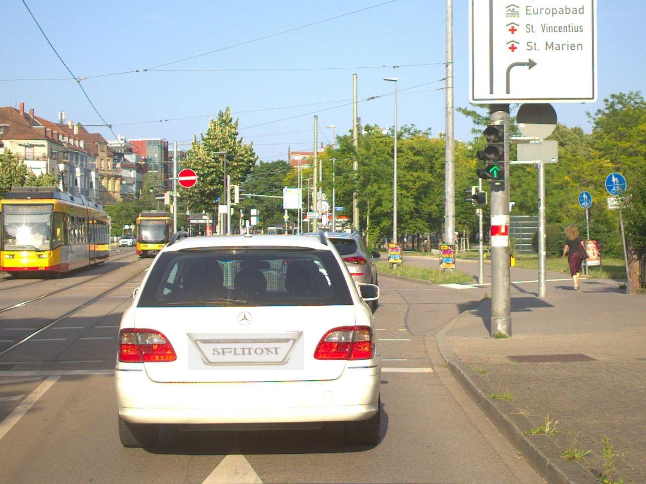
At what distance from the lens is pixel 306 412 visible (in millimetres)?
8304

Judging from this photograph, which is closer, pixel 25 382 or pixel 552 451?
pixel 552 451

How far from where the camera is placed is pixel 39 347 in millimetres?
18372

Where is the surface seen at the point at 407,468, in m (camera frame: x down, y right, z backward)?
(1.43, 0.54, -8.79)

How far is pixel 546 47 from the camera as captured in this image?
64.4ft

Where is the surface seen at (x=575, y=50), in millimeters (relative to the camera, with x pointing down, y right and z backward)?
(-2702, 3592, -19598)

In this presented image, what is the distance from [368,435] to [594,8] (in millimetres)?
12178

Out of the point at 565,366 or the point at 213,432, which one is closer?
the point at 213,432

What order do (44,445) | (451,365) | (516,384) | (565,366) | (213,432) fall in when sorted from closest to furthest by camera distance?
(213,432), (44,445), (516,384), (565,366), (451,365)

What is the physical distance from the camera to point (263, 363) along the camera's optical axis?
27.5ft

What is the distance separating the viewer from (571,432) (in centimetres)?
969

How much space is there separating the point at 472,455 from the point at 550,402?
6.39 feet

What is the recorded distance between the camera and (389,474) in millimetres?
8692

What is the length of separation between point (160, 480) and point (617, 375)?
6105mm

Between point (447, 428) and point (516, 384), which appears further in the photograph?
point (516, 384)

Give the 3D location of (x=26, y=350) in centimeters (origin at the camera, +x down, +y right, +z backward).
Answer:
(140, -386, -1803)

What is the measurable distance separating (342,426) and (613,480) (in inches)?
64.5

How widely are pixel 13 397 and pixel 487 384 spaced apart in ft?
14.3

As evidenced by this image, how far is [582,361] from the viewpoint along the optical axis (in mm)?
15617

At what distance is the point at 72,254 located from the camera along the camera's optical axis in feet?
170

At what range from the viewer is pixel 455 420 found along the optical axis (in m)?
11.1

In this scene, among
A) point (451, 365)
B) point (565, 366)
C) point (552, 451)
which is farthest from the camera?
point (451, 365)

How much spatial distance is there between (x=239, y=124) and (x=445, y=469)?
49.4m
